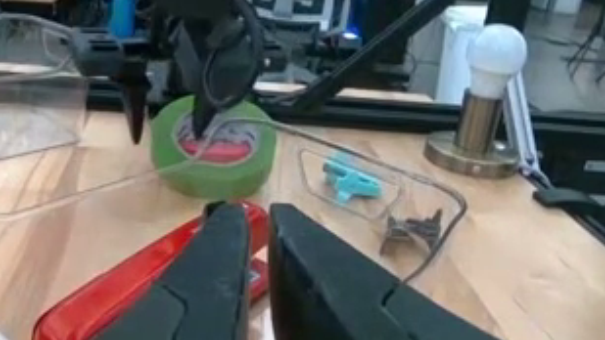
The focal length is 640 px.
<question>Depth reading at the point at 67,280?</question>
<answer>The camera is 0.413 meters from the point at 67,280.</answer>
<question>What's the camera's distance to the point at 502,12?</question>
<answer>0.757 meters or so.</answer>
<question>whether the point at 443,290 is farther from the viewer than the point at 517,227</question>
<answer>no</answer>
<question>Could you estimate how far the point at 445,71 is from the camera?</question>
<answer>About 0.880 meters from the camera.</answer>
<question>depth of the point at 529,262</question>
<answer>0.536 meters or so.</answer>
